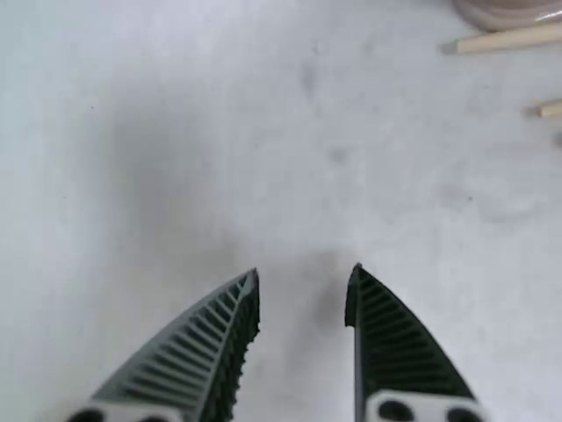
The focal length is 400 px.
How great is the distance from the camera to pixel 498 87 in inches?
5.94

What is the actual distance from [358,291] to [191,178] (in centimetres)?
10.6

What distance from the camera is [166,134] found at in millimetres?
196

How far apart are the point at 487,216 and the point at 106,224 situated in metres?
0.175

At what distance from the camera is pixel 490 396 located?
0.465 feet

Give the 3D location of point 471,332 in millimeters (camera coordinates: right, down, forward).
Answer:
(70, 44, 146)

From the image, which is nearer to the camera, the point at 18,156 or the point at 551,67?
the point at 551,67

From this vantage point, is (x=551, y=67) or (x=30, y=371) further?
(x=30, y=371)

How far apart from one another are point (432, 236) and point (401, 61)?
7.2cm

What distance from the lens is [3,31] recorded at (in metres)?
0.231

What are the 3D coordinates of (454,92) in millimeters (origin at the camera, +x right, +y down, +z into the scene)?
(68, -46, 156)

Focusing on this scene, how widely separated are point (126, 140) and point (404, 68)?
0.448 feet

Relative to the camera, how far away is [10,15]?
0.230 metres

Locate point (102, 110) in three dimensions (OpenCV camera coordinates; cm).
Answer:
(-9.3, -5.2, 20.7)

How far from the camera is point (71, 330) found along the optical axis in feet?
0.672

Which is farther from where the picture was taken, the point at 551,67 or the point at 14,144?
the point at 14,144

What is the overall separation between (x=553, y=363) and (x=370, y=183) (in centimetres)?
9.0

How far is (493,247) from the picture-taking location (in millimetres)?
146

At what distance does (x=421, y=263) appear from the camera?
154 millimetres

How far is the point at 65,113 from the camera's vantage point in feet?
0.703
